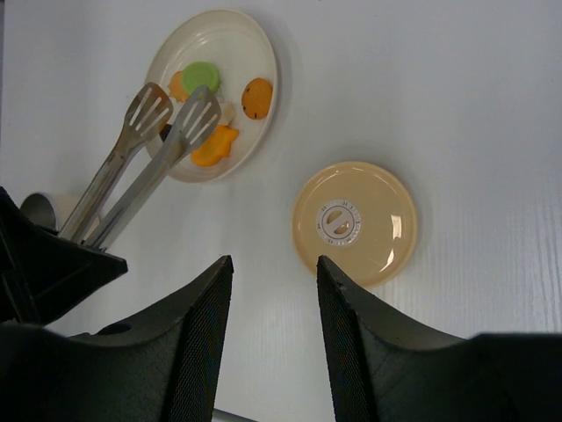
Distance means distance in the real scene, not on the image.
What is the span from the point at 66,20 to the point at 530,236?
0.717 m

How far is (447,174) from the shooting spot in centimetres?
28.4

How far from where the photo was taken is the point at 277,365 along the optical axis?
1.154 feet

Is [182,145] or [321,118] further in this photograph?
[321,118]

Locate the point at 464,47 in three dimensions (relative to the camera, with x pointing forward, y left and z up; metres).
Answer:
(0.281, -0.152, 0.138)

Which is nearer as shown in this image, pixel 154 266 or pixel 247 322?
pixel 247 322

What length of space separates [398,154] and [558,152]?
0.373 feet

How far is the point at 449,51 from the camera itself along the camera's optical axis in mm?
287

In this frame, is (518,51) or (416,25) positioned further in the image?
(416,25)

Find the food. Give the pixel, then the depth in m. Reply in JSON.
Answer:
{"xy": [200, 77], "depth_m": 0.392}

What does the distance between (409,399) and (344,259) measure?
26.4 centimetres

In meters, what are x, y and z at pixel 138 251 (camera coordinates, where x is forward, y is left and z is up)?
(0.459, 0.191, -0.050)

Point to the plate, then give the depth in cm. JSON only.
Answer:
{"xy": [238, 34], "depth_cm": 38.3}

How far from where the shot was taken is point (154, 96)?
305 mm

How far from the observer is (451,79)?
285 mm

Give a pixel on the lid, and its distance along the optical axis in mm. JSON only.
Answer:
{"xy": [354, 222], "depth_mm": 310}

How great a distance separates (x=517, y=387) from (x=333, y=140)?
316mm

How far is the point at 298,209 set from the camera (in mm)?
335

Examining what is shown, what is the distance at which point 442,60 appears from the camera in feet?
0.948

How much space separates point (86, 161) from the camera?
52.4 cm
